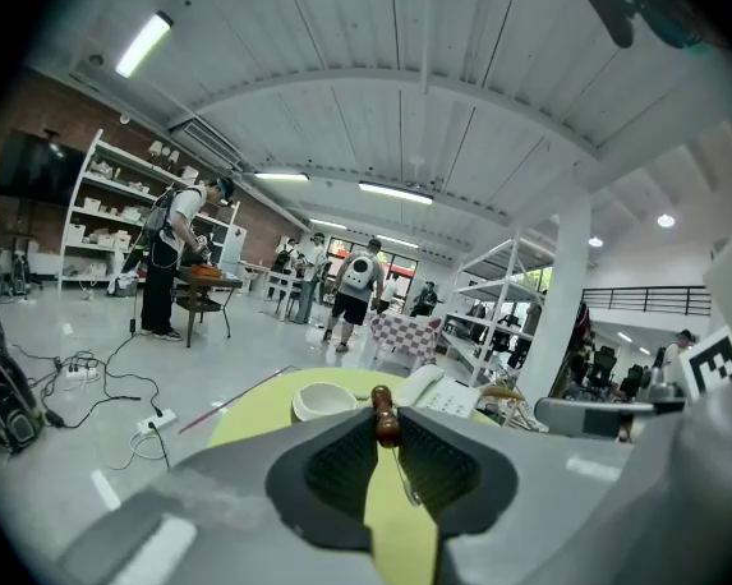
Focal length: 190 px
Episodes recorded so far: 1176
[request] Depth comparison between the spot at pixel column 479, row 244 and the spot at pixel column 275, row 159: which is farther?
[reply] The spot at pixel column 479, row 244
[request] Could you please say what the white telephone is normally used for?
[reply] Making and receiving calls.
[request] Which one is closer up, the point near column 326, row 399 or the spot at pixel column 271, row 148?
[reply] The point near column 326, row 399
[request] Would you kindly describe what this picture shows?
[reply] A gripper holds an object with a brown wooden handle over a table in a bright, busy workshop-like room with shelves and several people.
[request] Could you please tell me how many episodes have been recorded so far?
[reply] 1176 episodes.
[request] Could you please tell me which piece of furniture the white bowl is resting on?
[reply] The white bowl is on the yellow-green table.
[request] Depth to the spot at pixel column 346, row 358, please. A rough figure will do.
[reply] 238 centimetres
